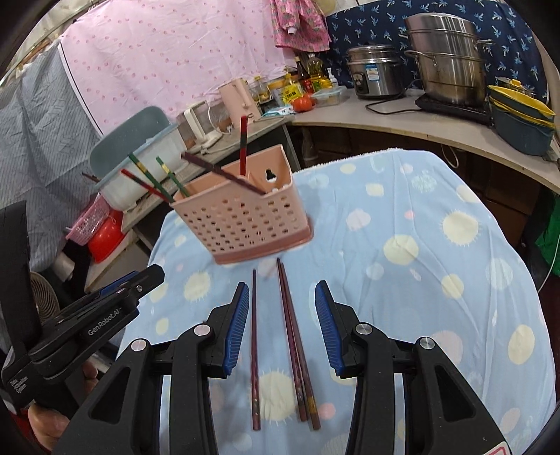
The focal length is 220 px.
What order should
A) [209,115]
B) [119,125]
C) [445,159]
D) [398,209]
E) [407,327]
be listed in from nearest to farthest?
1. [407,327]
2. [398,209]
3. [445,159]
4. [119,125]
5. [209,115]

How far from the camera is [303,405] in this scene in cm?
17.5

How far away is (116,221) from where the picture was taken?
0.73m

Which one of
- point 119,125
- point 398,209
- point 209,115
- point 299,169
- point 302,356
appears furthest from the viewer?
point 299,169

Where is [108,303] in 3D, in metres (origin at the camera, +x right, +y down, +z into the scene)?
(-0.099, 0.039, 0.090)

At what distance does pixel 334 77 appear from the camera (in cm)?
101.2

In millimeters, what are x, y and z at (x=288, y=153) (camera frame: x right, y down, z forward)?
(32, -383, 961)

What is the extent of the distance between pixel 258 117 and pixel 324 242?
0.87 m

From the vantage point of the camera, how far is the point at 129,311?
103mm

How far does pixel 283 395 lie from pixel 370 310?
13.9cm

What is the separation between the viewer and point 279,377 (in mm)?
208

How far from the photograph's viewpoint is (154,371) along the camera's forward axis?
0.06 m

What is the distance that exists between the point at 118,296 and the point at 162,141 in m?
0.75

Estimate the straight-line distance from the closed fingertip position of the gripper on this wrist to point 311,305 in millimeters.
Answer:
150

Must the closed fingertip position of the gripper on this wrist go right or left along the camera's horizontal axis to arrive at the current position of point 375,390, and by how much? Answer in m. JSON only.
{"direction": "right", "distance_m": 0.026}

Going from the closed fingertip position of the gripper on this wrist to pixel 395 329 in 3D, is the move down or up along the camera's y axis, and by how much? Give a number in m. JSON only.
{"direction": "down", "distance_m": 0.067}

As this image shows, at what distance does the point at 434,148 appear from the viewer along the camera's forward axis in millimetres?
466

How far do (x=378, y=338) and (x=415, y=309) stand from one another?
18.5cm

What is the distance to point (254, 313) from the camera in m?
0.28

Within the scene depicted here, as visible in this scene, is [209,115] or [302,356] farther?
[209,115]

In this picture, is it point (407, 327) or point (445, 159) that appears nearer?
point (407, 327)

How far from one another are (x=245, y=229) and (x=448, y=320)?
0.998 feet

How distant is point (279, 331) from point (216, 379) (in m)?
0.11

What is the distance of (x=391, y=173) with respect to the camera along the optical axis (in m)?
0.38

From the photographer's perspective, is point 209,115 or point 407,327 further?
point 209,115

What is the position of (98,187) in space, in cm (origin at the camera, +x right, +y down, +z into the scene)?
(-66.9, -17.6, 56.5)

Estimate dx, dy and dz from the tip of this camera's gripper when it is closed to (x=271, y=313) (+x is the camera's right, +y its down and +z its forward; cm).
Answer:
(-1.5, 6.7, 14.7)
